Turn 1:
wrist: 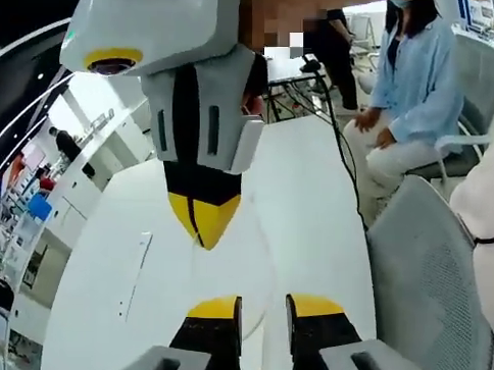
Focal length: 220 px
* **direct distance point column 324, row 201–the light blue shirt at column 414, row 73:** 27.3 inches
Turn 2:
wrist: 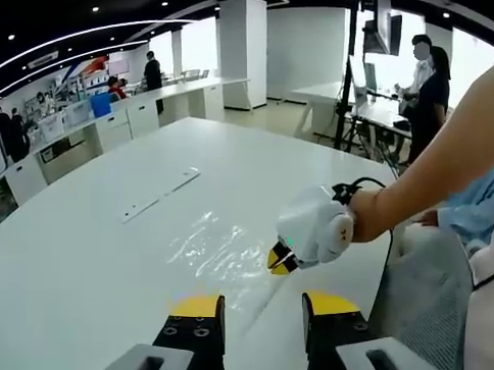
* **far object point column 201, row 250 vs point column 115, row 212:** point column 115, row 212
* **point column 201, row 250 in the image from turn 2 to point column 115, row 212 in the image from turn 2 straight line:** 11.9 inches
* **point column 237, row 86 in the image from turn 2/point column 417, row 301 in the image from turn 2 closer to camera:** point column 417, row 301 in the image from turn 2
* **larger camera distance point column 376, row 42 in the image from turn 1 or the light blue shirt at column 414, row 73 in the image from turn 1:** point column 376, row 42 in the image from turn 1
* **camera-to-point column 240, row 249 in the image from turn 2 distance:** 16.5 inches
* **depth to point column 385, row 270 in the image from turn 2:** 13.6 inches
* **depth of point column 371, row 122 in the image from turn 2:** 28.1 inches
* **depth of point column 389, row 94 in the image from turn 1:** 31.1 inches
